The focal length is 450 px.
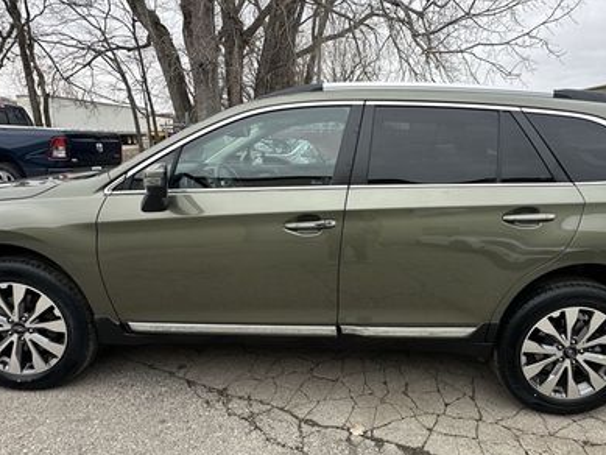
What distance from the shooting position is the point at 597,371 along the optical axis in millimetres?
2385

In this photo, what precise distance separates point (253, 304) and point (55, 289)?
1.14 meters

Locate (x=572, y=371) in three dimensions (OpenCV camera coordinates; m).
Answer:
(1.48, 0.79, 2.40)

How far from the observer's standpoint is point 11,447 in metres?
2.32

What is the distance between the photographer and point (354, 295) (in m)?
2.48

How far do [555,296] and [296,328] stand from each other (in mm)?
1415

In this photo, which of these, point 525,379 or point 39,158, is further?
point 39,158

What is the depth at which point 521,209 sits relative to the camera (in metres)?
2.28

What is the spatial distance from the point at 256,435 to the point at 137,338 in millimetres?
929

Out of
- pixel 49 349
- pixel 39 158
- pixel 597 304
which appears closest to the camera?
pixel 597 304

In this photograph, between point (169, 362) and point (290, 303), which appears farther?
point (169, 362)

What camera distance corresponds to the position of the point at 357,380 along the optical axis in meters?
2.84

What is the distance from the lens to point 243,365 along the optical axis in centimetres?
303

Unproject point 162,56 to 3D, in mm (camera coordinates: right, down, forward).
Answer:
(-3253, -4007, 10881)

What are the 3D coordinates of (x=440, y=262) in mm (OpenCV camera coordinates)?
(731, 185, 2361)

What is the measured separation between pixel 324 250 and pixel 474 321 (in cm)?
92

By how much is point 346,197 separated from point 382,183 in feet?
0.69

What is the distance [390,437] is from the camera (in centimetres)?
233

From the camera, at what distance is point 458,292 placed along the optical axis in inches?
94.2

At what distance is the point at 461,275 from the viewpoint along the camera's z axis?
236 centimetres

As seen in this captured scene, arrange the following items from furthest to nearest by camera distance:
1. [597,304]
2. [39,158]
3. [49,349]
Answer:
[39,158] > [49,349] > [597,304]

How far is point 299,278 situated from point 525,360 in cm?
133
